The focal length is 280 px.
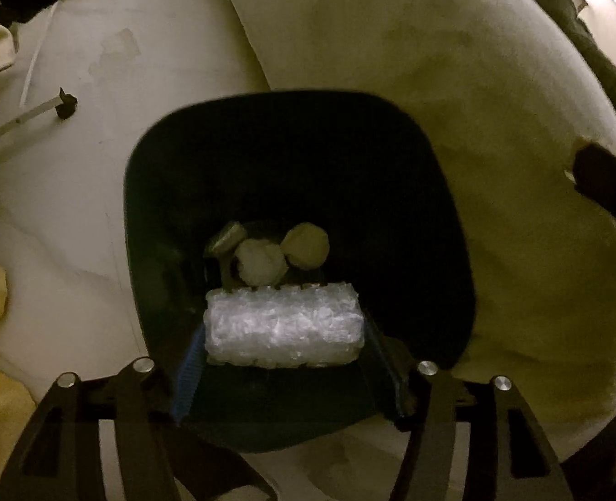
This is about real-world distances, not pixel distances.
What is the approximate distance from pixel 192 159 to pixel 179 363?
0.158 metres

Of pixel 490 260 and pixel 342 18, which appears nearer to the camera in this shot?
pixel 490 260

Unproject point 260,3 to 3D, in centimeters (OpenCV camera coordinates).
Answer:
(-6.6, -40.0, 31.8)

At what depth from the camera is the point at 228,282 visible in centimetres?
39.0

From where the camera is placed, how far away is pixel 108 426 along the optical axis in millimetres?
306

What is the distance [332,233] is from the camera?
391 millimetres

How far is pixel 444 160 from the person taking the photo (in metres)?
0.177

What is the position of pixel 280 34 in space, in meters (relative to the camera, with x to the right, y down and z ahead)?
(-0.032, -0.302, 0.307)

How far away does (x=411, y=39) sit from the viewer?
0.154m

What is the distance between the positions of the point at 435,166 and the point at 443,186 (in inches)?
0.62

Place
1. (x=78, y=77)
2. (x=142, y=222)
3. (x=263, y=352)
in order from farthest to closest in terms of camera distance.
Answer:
(x=78, y=77)
(x=142, y=222)
(x=263, y=352)

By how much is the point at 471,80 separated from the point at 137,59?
0.619m

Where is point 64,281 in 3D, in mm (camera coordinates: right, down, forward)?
(-386, 56, 320)

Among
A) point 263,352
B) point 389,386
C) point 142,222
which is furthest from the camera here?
point 142,222

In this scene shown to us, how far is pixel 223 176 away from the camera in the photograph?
0.236m

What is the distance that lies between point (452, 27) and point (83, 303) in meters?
0.548

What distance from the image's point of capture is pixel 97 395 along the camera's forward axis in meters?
0.056

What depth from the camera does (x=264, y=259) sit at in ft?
1.274

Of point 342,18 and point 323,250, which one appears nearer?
point 342,18

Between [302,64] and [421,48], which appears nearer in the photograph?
[421,48]

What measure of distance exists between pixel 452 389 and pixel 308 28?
349 millimetres

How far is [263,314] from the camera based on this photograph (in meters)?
0.099

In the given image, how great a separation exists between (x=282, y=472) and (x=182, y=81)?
730mm
